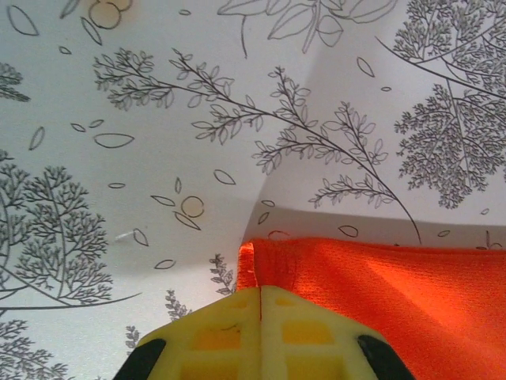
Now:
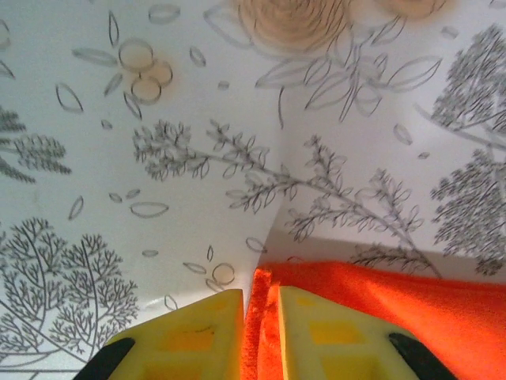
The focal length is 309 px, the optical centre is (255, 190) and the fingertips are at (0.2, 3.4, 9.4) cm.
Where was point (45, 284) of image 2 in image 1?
[8, 218]
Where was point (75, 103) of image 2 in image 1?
[29, 26]
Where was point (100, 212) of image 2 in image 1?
[63, 143]
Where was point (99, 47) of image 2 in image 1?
out of view
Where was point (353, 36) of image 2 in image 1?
out of view
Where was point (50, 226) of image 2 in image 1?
[11, 157]
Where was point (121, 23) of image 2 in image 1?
out of view
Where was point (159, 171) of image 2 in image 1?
[122, 100]
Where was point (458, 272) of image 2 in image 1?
[423, 206]
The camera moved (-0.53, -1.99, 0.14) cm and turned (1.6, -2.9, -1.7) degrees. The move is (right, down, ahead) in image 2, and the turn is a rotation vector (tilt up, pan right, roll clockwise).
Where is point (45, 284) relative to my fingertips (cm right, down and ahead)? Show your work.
Same point in image 1: (8, 218)
Lens distortion: small
Corrected for the turn = (8, 218) rotated by (-1.6, 2.9, 1.7) degrees = (31, 219)
Parallax in y = 219 - 284 = -65 px
Pixels from centre = 219 - 190 = 29 px
Depth = (focal length * move down - pixels from centre * move ahead) / parallax = (309 * (-1.99) - 29 * 0.14) / (-65) = (-614.91 - 4.06) / (-65) = -618.97 / (-65) = 9.5 cm
Right of the camera = (x - centre x) * depth / focal length = (45 - 255) * 9.5 / 309 = -6.5 cm
Down from the camera = (y - centre y) * depth / focal length = (284 - 190) * 9.5 / 309 = 2.9 cm
From the fingertips = (right, down, depth) - fingertips = (-6.5, 2.9, 9.5) - (0.2, 3.4, 9.4) = (-6.7, -0.5, 0.1) cm
Between the fingers? no
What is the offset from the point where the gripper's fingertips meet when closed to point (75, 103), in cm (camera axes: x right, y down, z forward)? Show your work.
Same point in image 1: (29, 26)
Lens distortion: small
Corrected for the turn = (29, 26) rotated by (-1.6, 2.9, 1.7) degrees = (60, 36)
Parallax in y = 36 - 103 = -67 px
Pixels from centre = 36 - 190 = -154 px
Depth = (focal length * move down - pixels from centre * move ahead) / parallax = (309 * (-1.99) - (-154) * 0.14) / (-67) = (-614.91 - (-21.56)) / (-67) = -593.35 / (-67) = 8.9 cm
Right of the camera = (x - centre x) * depth / focal length = (75 - 255) * 8.9 / 309 = -5.2 cm
Down from the camera = (y - centre y) * depth / focal length = (103 - 190) * 8.9 / 309 = -2.5 cm
From the fingertips = (right, down, depth) - fingertips = (-5.2, -2.5, 8.9) - (0.2, 3.4, 9.4) = (-5.4, -5.9, -0.5) cm
Between the fingers? no
